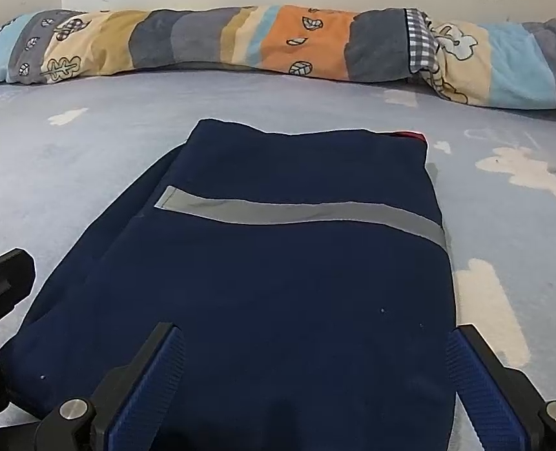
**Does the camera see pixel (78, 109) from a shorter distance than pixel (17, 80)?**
yes

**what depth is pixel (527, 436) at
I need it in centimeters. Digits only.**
6.0

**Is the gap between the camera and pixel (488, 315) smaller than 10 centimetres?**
no

